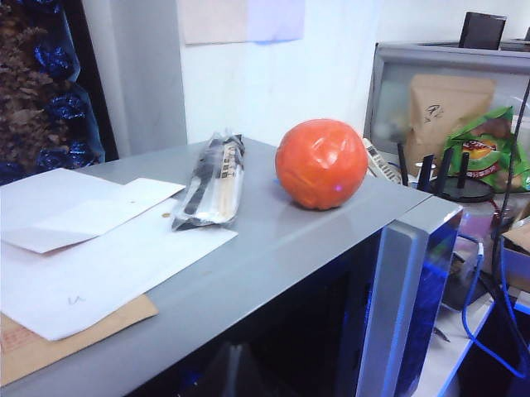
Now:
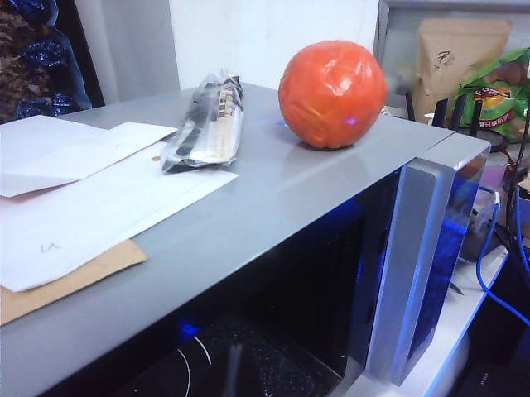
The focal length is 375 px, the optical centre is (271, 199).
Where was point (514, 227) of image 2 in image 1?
[499, 276]
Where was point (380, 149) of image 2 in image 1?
[364, 210]
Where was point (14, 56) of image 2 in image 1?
[38, 109]
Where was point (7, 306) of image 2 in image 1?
[43, 352]
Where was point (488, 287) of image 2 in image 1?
[474, 334]
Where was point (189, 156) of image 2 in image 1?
[195, 215]
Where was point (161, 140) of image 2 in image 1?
[171, 196]
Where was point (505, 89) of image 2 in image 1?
[491, 142]
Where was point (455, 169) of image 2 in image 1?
[429, 232]
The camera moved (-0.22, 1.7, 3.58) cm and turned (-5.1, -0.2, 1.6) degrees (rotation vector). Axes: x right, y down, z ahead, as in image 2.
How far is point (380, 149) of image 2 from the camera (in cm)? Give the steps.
Match in image 1: (364, 210)
Lens distortion: small
With the camera's turn undone = (364, 210) rotated by (5.1, 0.2, -1.6) degrees = (365, 174)
Disparity in y = 174 − 149 = 25 px
Pixels from centre = 174 − 199 = -25 px
Depth = (focal length × move down − pixels from centre × move ahead) / disparity = (375 × 1.7 − (-25) × 3.58) / 25 = (637.5 − (-89.5)) / 25 = 727 / 25 = 29.1 cm
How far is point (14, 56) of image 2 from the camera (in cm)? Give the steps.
Match in image 1: (38, 109)
Lens distortion: small
With the camera's turn undone = (38, 109) rotated by (5.1, 0.2, -1.6) degrees = (31, 80)
Disparity in y = 80 − 56 = 24 px
Pixels from centre = 80 − 199 = -119 px
Depth = (focal length × move down − pixels from centre × move ahead) / disparity = (375 × 1.7 − (-119) × 3.58) / 24 = (637.5 − (-426.02)) / 24 = 1063.52 / 24 = 44.3 cm
